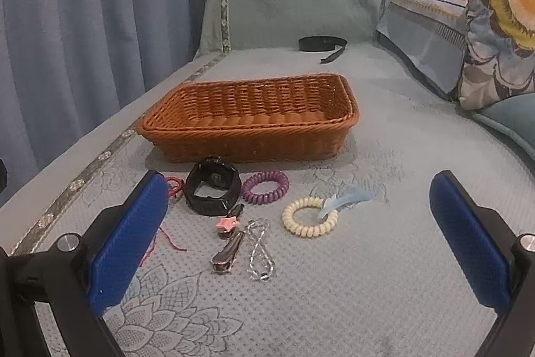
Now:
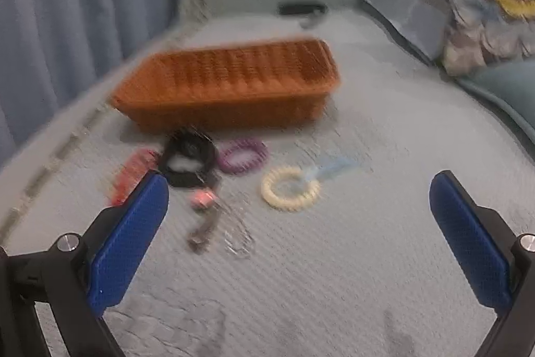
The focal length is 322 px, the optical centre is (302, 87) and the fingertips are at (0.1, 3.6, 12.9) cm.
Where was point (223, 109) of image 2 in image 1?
[247, 141]
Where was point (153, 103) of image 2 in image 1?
[177, 131]
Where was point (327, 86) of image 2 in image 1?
[346, 119]
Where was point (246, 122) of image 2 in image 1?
[269, 154]
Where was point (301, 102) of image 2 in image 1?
[321, 134]
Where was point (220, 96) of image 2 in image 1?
[243, 127]
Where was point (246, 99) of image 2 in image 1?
[268, 131]
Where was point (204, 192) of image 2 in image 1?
[228, 218]
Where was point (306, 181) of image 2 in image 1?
[325, 210]
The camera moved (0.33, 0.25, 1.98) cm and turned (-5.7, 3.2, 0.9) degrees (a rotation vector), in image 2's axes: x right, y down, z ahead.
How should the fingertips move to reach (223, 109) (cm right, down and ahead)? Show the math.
Same point in image 1: (247, 141)
Lens distortion: small
With the camera's turn undone = (247, 141) rotated by (5.7, -3.2, -0.9) degrees = (230, 110)
Parallax in x = 230 - 223 = 7 px, too small to triangulate
Estimated depth ~ 35.7 cm
Right of the camera ~ -9.0 cm
Down from the camera ~ 2.5 cm
From the fingertips = (right, down, depth) - fingertips = (-9.0, 2.5, 35.7) - (0.1, 3.6, 12.9) = (-9.1, -1.1, 22.8) cm
Would the fingertips close on that exact spot? no
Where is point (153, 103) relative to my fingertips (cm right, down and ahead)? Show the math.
Same point in image 1: (177, 131)
Lens distortion: too large to triangulate
Estimated depth ~ 33.7 cm
Right of the camera ~ -16.9 cm
Down from the camera ~ 1.7 cm
From the fingertips = (right, down, depth) - fingertips = (-16.9, 1.7, 33.7) - (0.1, 3.6, 12.9) = (-17.0, -1.9, 20.8) cm
Would the fingertips close on that exact spot? no
